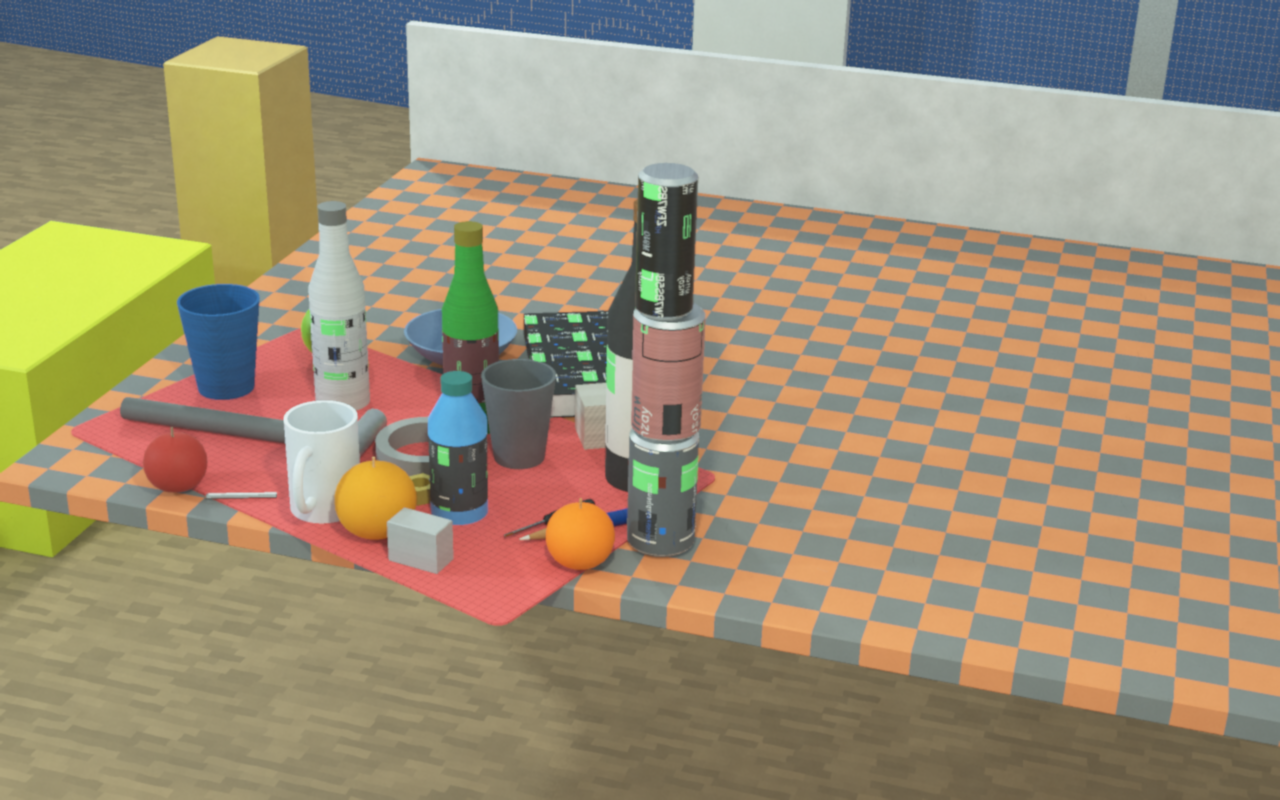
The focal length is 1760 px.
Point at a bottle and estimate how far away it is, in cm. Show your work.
Location: (338, 315)
Edge pixels: (310, 307), (364, 304)
Apparent size = √((364 - 310)² + (307 - 304)²) = 54 px
True size ≈ 5.7 cm
Depth = focal length × true size / apparent size = 1760 × 5.7 / 54 = 185.8 cm
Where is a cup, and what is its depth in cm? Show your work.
Location: (221, 338)
Edge pixels: (218, 284), (218, 399)
Apparent size = 399 - 284 = 115 px
True size ≈ 13.2 cm
Depth = focal length × true size / apparent size = 1760 × 13.2 / 115 = 202.0 cm
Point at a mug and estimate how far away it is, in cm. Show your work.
Location: (319, 456)
Edge pixels: (319, 401), (326, 522)
Apparent size = √((326 - 319)² + (522 - 401)²) = 121 px
True size ≈ 12.1 cm
Depth = focal length × true size / apparent size = 1760 × 12.1 / 121 = 176.0 cm
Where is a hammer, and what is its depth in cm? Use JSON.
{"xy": [233, 421], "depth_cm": 187.0}
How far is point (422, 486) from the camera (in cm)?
178.5
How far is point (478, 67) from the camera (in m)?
2.635
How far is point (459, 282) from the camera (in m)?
1.834
